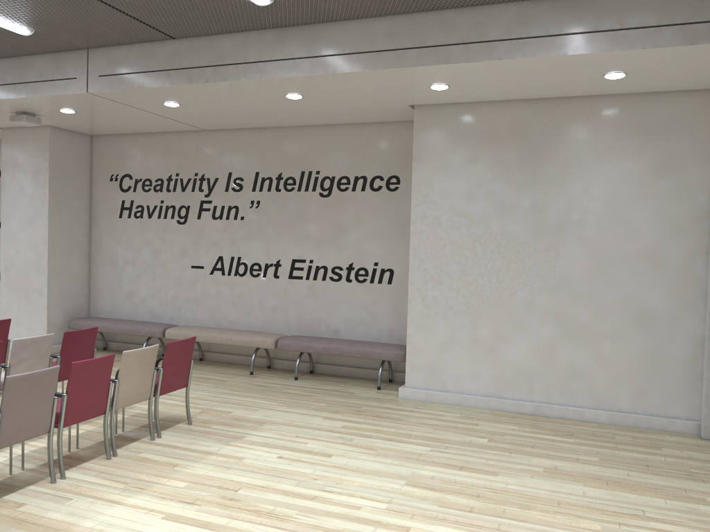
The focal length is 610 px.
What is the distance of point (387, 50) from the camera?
19.1 feet

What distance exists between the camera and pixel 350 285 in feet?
28.1

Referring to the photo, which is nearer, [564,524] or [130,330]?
[564,524]

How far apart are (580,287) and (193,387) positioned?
4.73 meters

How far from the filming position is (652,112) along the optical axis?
6.39 m

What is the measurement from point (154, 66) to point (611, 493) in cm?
609

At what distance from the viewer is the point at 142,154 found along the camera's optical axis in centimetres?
978

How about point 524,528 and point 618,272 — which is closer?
point 524,528

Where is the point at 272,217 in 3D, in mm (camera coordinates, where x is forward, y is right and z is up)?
(8970, -1199, 721)

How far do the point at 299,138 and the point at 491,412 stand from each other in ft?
15.0

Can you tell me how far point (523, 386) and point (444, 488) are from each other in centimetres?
258

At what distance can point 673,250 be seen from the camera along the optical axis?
20.8 feet

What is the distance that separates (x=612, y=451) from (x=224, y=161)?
6512mm

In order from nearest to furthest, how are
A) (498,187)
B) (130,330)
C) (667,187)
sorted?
1. (667,187)
2. (498,187)
3. (130,330)

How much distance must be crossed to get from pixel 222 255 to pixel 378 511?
19.0 ft

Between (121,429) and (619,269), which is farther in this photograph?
(619,269)

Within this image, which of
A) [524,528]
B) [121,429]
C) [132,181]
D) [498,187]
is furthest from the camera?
[132,181]

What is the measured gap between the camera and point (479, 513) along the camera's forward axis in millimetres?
4249

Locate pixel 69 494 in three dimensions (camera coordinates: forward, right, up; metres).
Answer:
(4.35, -2.02, -1.62)

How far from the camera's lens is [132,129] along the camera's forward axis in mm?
9468

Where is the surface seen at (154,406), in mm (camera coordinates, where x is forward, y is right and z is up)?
(5659, -1841, -1293)

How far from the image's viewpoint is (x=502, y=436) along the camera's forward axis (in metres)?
6.03

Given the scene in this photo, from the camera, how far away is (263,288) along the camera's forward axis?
9050mm
